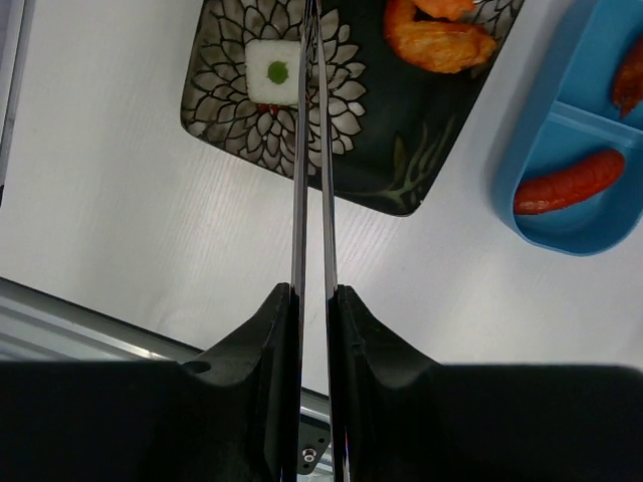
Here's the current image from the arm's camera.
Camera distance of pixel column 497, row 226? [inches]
Depth: 13.1 in.
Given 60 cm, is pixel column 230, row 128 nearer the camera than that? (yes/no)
Yes
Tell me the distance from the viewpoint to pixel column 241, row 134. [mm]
Roughly 289 mm.
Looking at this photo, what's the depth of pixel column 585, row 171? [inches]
About 11.4 in from the camera.
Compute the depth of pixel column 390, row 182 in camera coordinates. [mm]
Looks like 304 mm.
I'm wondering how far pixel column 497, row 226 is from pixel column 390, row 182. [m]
Roughly 0.106 m in a straight line.
